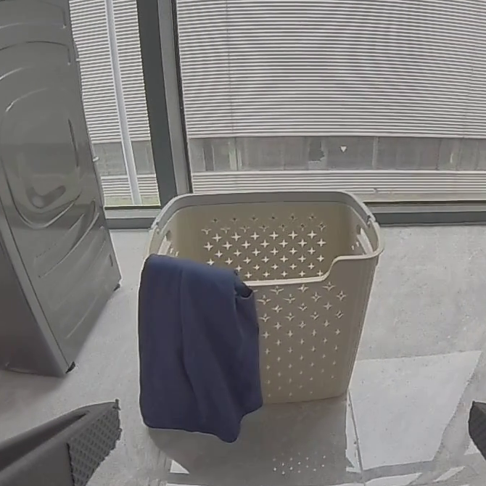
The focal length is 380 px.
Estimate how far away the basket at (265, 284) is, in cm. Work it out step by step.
Real size ≈ 41.8 cm
Edge pixels: (263, 191), (269, 402)
Size in pixels = √((269 − 263)² + (402 − 191)²) = 211 px
Depth = focal length × real size ÷ size in pixels = 380 × 41.8 ÷ 211 = 75.3 cm
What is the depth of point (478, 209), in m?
1.394
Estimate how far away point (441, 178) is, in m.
1.404
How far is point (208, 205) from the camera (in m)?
0.758
